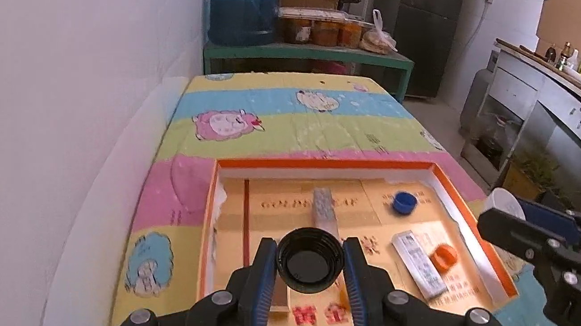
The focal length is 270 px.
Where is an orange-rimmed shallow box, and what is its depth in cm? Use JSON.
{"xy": [323, 167], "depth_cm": 34.4}
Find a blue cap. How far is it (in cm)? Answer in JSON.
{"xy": [405, 203], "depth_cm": 31.7}
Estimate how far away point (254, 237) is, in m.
0.27
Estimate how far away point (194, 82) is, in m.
0.59
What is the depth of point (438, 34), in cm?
178.9
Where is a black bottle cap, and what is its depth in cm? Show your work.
Position in the image: (310, 260)
Opposite edges: (310, 227), (310, 294)
Size in pixels = 294 - 227 = 67 px
Actual size: about 3.1 cm
Distance = focal length * actual size / size in pixels = 270 * 3.1 / 67 = 12.5 cm
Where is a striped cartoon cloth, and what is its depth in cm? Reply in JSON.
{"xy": [270, 127], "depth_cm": 45.3}
